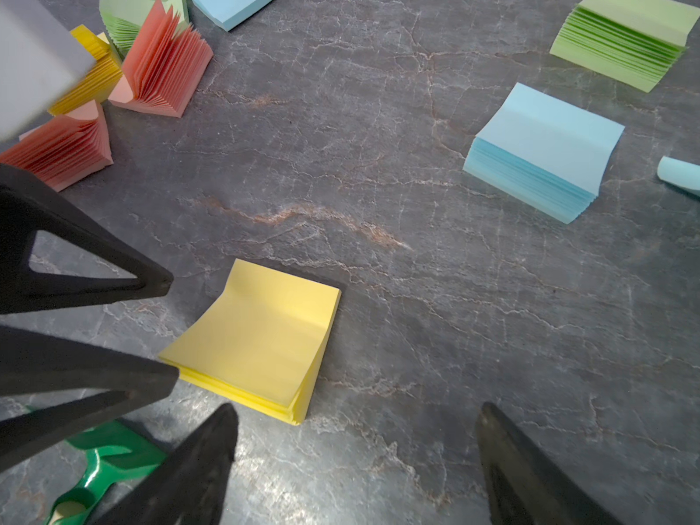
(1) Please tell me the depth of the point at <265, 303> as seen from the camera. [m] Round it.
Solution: Around 0.19 m.
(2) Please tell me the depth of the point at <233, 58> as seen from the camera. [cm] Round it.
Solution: That's 29 cm.
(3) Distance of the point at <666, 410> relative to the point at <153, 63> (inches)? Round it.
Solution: Straight line: 16 in.
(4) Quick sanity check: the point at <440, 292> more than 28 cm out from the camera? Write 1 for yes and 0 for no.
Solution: 0
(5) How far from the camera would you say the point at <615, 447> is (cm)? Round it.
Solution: 15 cm or so.
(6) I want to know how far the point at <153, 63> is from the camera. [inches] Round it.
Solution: The point at <153, 63> sits about 10 in away.
